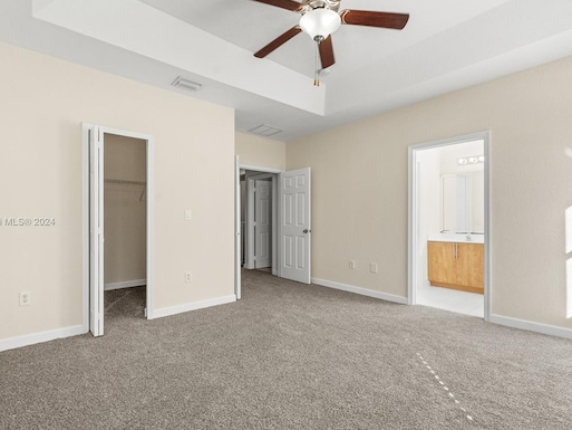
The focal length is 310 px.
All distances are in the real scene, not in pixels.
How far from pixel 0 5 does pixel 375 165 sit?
4.21 metres

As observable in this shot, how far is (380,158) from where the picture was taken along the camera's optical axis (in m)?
4.51

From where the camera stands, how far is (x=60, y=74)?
285 cm

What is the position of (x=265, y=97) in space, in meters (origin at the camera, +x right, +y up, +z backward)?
(-0.26, 1.43, -3.80)

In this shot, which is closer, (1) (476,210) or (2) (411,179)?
(2) (411,179)

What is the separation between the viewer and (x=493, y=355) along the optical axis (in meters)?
2.61

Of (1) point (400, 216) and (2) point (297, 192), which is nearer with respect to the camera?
(1) point (400, 216)

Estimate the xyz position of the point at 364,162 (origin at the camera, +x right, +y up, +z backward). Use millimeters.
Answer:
(1156, 777, -4717)

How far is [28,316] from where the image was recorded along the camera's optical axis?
8.51 feet

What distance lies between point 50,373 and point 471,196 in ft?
19.8

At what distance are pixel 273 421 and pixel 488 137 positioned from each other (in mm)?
3553

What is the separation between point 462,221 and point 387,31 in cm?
363

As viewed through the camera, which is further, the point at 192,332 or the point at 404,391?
the point at 192,332

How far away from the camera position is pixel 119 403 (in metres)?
1.76

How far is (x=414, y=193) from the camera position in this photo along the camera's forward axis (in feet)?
13.6

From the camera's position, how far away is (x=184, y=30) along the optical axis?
3.00 m

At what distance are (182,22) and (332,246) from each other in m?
3.66

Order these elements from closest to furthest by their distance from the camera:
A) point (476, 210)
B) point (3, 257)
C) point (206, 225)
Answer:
point (3, 257) < point (206, 225) < point (476, 210)

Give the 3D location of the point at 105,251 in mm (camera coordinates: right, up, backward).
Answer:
(-2880, -590, -4733)

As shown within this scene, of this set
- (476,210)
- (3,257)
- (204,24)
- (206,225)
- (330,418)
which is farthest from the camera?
(476,210)

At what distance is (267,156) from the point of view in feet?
18.7

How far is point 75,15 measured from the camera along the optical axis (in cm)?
242

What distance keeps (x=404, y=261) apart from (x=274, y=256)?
8.68ft
